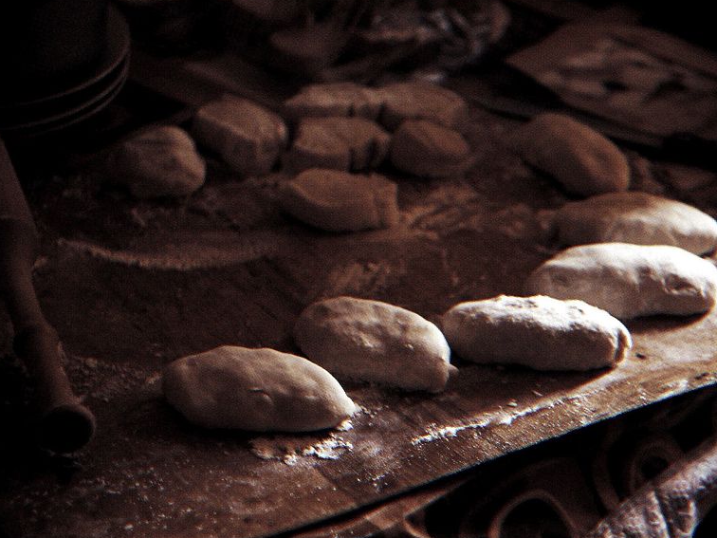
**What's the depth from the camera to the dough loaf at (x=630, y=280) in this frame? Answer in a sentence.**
The dough loaf at (x=630, y=280) has a depth from the camera of 0.891 m.

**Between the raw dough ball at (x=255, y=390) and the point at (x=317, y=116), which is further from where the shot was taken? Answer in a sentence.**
Of the point at (x=317, y=116) and the raw dough ball at (x=255, y=390), the more distant from the viewpoint is the point at (x=317, y=116).

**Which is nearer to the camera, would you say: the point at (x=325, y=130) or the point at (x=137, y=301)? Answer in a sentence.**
Looking at the point at (x=325, y=130) and the point at (x=137, y=301), the camera sits closer to the point at (x=137, y=301).

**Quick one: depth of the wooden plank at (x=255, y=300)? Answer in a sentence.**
From the lens, the wooden plank at (x=255, y=300) is about 0.914 m away.

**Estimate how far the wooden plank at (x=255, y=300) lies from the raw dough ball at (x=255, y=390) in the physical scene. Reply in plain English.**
Straight-line distance, the raw dough ball at (x=255, y=390) to the wooden plank at (x=255, y=300): 0.121 m.

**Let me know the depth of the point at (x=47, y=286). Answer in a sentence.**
The z-distance from the camera to the point at (x=47, y=286) is 0.909 m.

